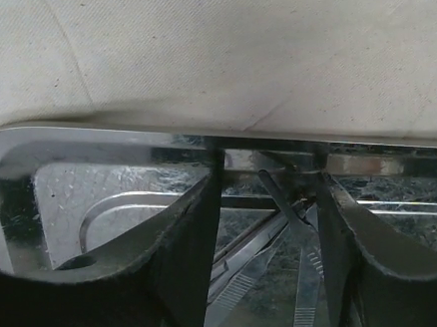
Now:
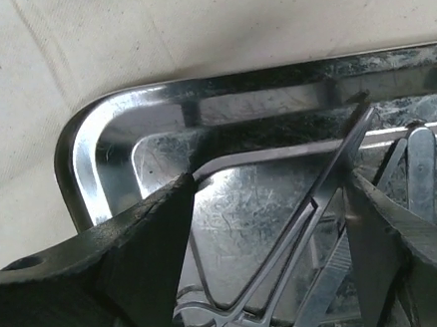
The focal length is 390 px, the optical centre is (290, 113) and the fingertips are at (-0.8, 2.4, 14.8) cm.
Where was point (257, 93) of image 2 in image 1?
[174, 147]
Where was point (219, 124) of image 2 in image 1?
[132, 165]
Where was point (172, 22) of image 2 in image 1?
[97, 68]
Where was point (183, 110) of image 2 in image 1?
[99, 149]
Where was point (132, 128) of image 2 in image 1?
[39, 154]
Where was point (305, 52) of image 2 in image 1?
[226, 121]
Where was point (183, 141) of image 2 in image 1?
[91, 173]
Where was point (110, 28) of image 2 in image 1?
[29, 60]
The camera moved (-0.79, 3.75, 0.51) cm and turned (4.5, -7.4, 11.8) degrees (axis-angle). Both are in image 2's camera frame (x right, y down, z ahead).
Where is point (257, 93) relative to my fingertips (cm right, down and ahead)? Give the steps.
Match in image 1: (174, 147)
Lens distortion: small
Corrected for the turn = (174, 147) rotated by (-4.5, 7.4, -11.8) degrees = (238, 194)
Disparity in y = 194 - 93 = 101 px
Pixels from centre = 194 - 113 = 81 px
Depth = (focal length · move down - pixels from centre · move ahead) / disparity = (390 · 3.75 - 81 · 0.51) / 101 = (1462.5 - 41.31) / 101 = 1421.19 / 101 = 14.1 cm
Right of the camera = (x - centre x) · depth / focal length = (257 - 290) · 14.1 / 390 = -1.2 cm
Down from the camera = (y - centre y) · depth / focal length = (93 - 113) · 14.1 / 390 = -0.7 cm
Offset = (right, down, depth) - fingertips = (-1.2, -0.7, 14.1) - (-0.8, 2.4, 14.8) = (-0.4, -3.1, -0.7) cm
Between the fingers? no
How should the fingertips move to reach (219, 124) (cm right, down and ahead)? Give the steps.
Match in image 1: (132, 165)
Lens distortion: small
Corrected for the turn = (132, 165) rotated by (-4.5, 7.4, -11.8) degrees = (202, 219)
Disparity in y = 219 - 124 = 95 px
Pixels from centre = 219 - 113 = 106 px
Depth = (focal length · move down - pixels from centre · move ahead) / disparity = (390 · 3.75 - 106 · 0.51) / 95 = (1462.5 - 54.06) / 95 = 1408.44 / 95 = 14.8 cm
Right of the camera = (x - centre x) · depth / focal length = (219 - 290) · 14.8 / 390 = -2.7 cm
Down from the camera = (y - centre y) · depth / focal length = (124 - 113) · 14.8 / 390 = 0.4 cm
Offset = (right, down, depth) - fingertips = (-2.7, 0.4, 14.8) - (-0.8, 2.4, 14.8) = (-1.9, -2.0, 0.0) cm
Between the fingers? no
